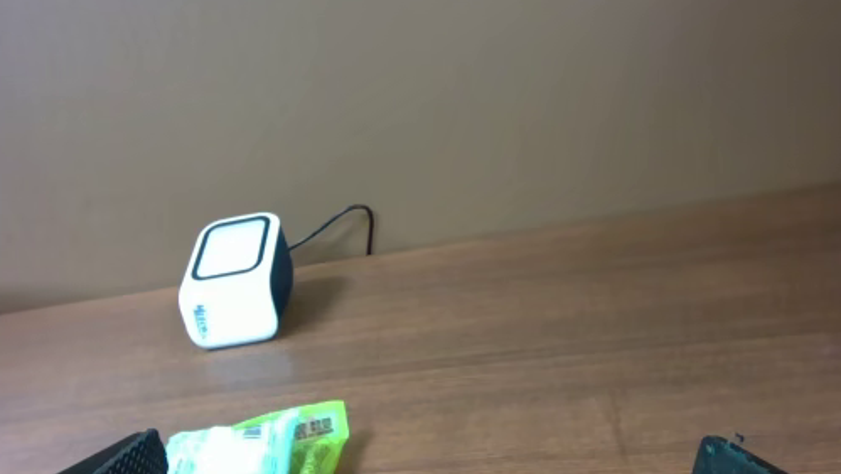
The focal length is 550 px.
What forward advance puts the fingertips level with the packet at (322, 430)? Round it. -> About 20cm along the axis.
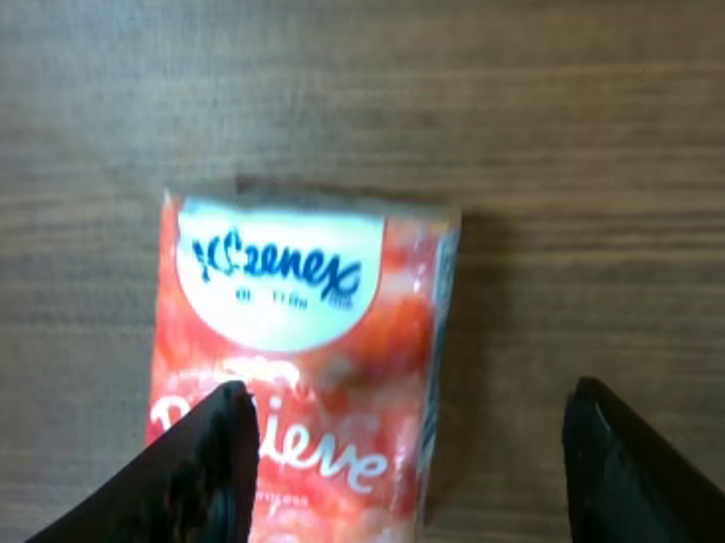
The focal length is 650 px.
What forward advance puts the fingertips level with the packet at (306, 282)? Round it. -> About 2cm along the axis.
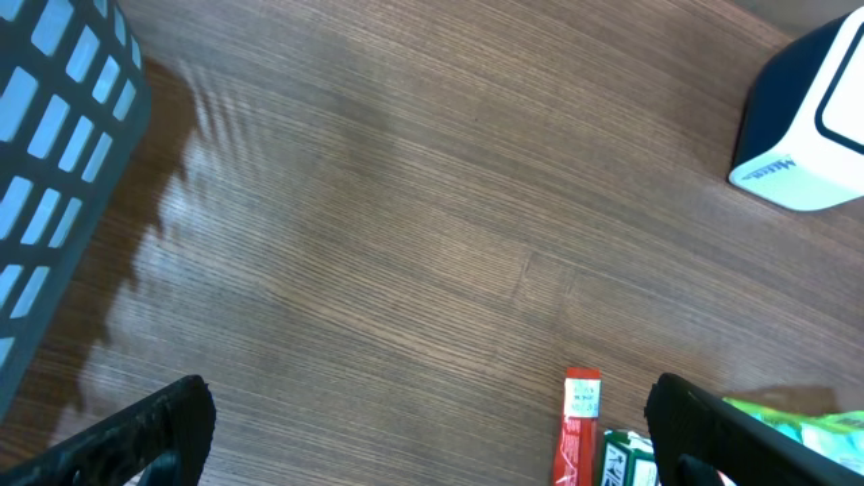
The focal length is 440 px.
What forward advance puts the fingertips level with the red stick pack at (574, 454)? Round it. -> About 14cm along the axis.
